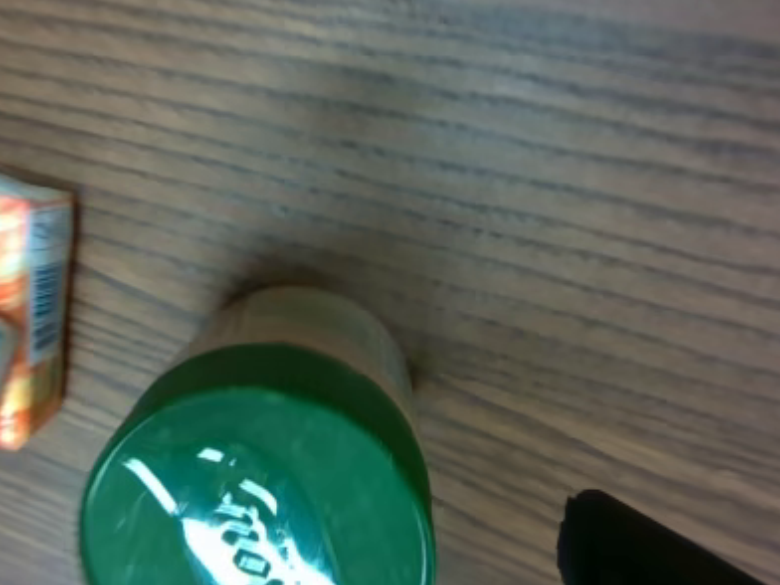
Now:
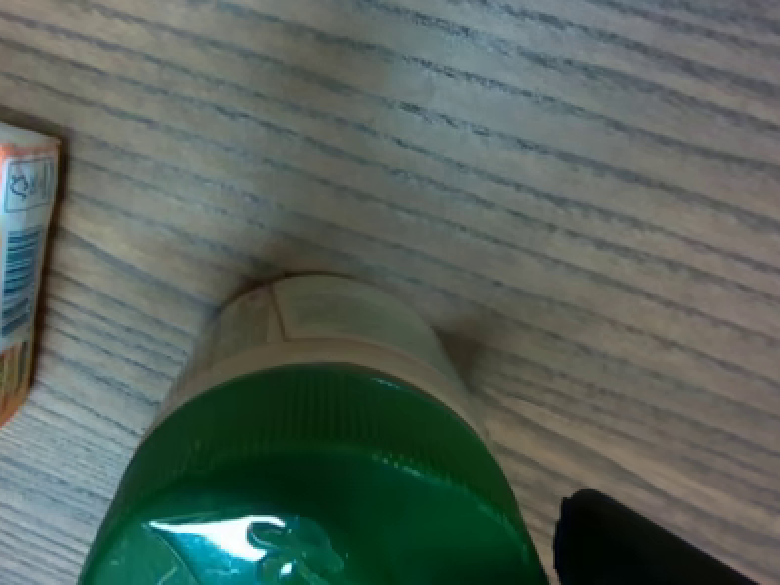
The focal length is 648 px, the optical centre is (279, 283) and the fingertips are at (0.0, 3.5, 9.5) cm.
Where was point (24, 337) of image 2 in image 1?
[54, 353]
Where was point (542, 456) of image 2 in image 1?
[495, 429]
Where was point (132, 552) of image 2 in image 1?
[116, 479]
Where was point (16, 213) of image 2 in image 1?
[40, 252]
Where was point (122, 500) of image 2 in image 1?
[109, 447]
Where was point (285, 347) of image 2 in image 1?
[237, 333]
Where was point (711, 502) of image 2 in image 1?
[653, 462]
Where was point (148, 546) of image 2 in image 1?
[126, 475]
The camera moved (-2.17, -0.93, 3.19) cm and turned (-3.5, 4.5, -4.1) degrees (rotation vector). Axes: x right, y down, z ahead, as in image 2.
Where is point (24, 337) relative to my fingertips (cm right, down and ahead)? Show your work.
Same point in image 1: (54, 353)
Lens distortion: small
Without the rotation = (54, 353) rotated by (3.5, -4.5, 4.1) degrees = (-7, 296)
Disparity in y = 296 − 337 = -41 px
Pixels from centre = 296 − 283 = 13 px
Depth = (focal length × move down − pixels from centre × move ahead) / disparity = (648 × (-0.93) − 13 × 3.19) / (-41) = (-602.64 − 41.47) / (-41) = -644.11 / (-41) = 15.7 cm
Right of the camera = (x − centre x) × depth / focal length = (24 − 279) × 15.7 / 648 = -6.2 cm
Down from the camera = (y − centre y) × depth / focal length = (337 − 283) × 15.7 / 648 = 1.3 cm
Offset = (right, down, depth) − fingertips = (-6.2, 1.3, 15.7) − (0.0, 3.5, 9.5) = (-6.2, -2.2, 6.2) cm
If I closed now, would that point be between the fingertips? no
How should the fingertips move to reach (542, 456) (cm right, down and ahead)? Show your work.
Same point in image 1: (495, 429)
Lens distortion: small
Without the rotation = (495, 429) rotated by (3.5, -4.5, 4.1) degrees = (428, 398)
Disparity in x = 428 − 542 = -114 px
Pixels from centre = 428 − 279 = 149 px
Depth = (focal length × move right − pixels from centre × move ahead) / disparity = (648 × (-2.17) − 149 × 3.19) / (-114) = (-1406.16 − 475.31) / (-114) = -1881.47 / (-114) = 16.5 cm
Right of the camera = (x − centre x) × depth / focal length = (542 − 279) × 16.5 / 648 = 6.7 cm
Down from the camera = (y − centre y) × depth / focal length = (456 − 283) × 16.5 / 648 = 4.4 cm
Offset = (right, down, depth) − fingertips = (6.7, 4.4, 16.5) − (0.0, 3.5, 9.5) = (6.7, 0.9, 7.0) cm
If I closed now, would that point be between the fingertips? no
